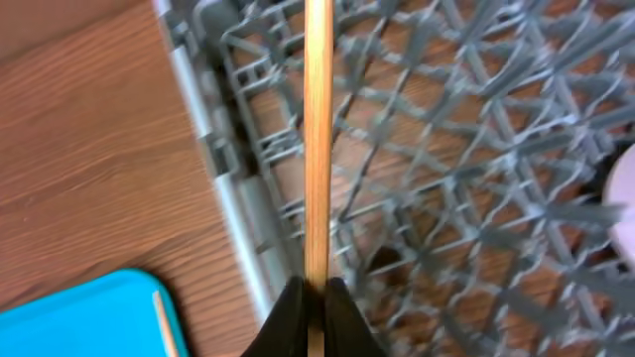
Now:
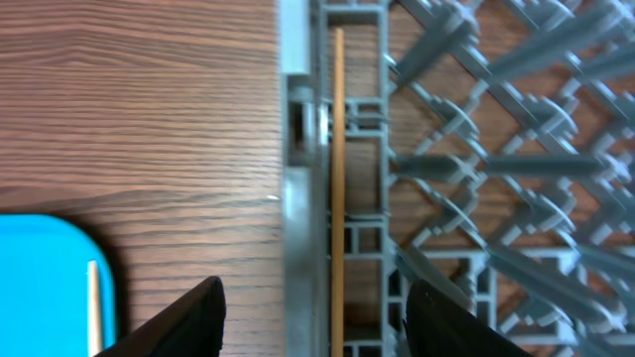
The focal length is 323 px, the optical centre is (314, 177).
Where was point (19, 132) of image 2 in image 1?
[97, 227]
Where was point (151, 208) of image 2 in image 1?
[182, 246]
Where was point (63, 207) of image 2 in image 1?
[132, 264]
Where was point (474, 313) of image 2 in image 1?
[400, 240]
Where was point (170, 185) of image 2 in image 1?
[189, 227]
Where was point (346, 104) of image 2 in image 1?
[270, 139]
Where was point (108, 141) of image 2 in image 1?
[146, 214]
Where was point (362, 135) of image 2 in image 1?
[289, 153]
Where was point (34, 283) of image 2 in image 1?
[127, 318]
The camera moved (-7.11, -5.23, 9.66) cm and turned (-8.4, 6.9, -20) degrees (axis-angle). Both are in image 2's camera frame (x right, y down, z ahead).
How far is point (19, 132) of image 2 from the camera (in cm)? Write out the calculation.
Match in image 1: (97, 227)
Lens distortion: small
Without the rotation = (97, 227) rotated by (8.4, -6.9, 20) degrees = (38, 91)
Shift in y = 91 − 132 = -41 px
Pixels from centre = 91 − 177 = -86 px
Depth = (focal length × move down − pixels from centre × move ahead) / shift = (323 × (-5.23) − (-86) × 9.66) / (-41) = (-1689.29 − (-830.76)) / (-41) = -858.53 / (-41) = 20.9 cm
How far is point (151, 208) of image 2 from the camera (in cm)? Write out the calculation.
Match in image 1: (182, 246)
Lens distortion: small
Without the rotation = (182, 246) rotated by (8.4, -6.9, 20) degrees = (128, 143)
Shift in y = 143 − 208 = -65 px
Pixels from centre = 143 − 177 = -34 px
Depth = (focal length × move down − pixels from centre × move ahead) / shift = (323 × (-5.23) − (-34) × 9.66) / (-65) = (-1689.29 − (-328.44)) / (-65) = -1360.85 / (-65) = 20.9 cm
